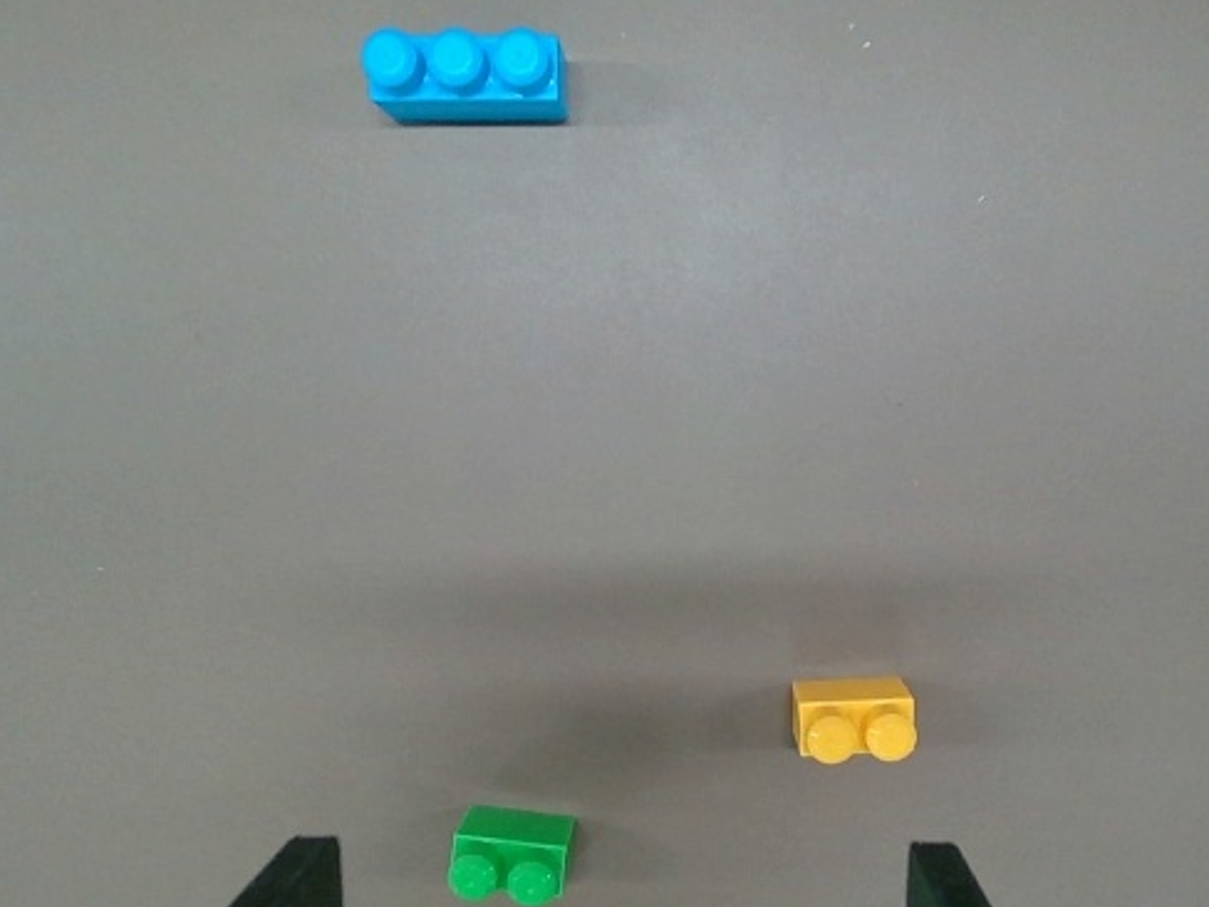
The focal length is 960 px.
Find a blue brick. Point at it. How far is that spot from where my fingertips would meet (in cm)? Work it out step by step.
Where the fingertips would meet: pixel (628, 862), depth: about 16.4 cm
Blue brick: pixel (452, 78), depth: about 46.6 cm
Forward = object depth - fingertip depth = 46.6 - 16.4 = 30.2 cm
Right of the fingertips: about -10.5 cm
Down from the fingertips: about -26.7 cm
Total distance = sqrt(forward^2 + right^2 + down^2) = sqrt(30.2^2 + (-10.5)^2 + (-26.7)^2) = 41.7 cm
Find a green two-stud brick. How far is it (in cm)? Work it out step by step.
Pixel: (509, 848)
Opposite edges: (454, 850), (567, 864)
Apparent span = sqrt((567 - 454)^2 + (864 - 850)^2) = 114 px
Real span: about 6.2 cm
Depth = focal length * real span / apparent span = 960 * 6.2 / 114 = 52.2 cm
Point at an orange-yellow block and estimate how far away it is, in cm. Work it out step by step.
Pixel: (843, 717)
Opposite edges: (793, 722), (914, 717)
Apparent span = sqrt((914 - 793)^2 + (722 - 717)^2) = 121 px
Real span: about 6.4 cm
Depth = focal length * real span / apparent span = 960 * 6.4 / 121 = 50.8 cm
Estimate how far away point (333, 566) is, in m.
0.544
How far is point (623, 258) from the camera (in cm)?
52.1
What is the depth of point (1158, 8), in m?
0.502
